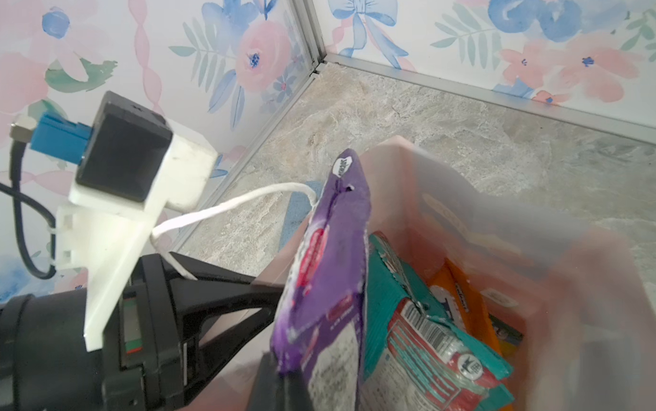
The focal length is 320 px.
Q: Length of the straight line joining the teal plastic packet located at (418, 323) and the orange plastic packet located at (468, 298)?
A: Around 3.6 in, point to point.
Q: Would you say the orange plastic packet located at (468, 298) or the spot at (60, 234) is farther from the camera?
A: The orange plastic packet located at (468, 298) is the farther one.
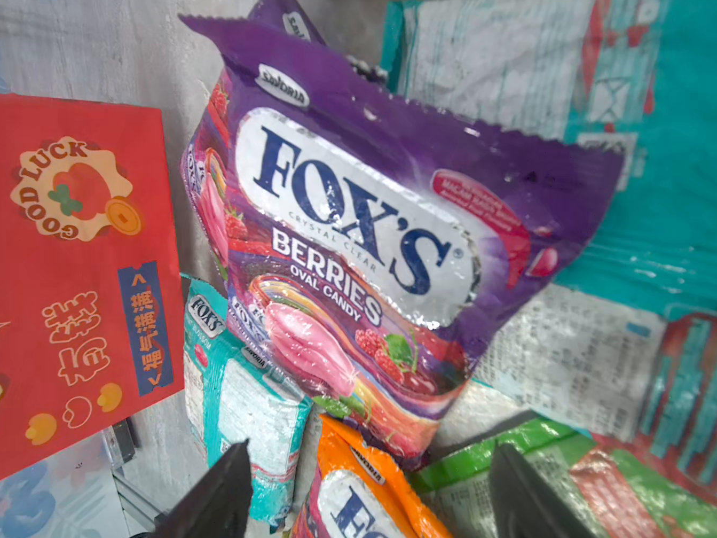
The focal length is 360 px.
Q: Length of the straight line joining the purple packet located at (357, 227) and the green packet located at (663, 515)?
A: Around 5.1 in, point to point.
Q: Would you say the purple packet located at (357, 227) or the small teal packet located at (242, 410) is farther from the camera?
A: The small teal packet is the farther one.
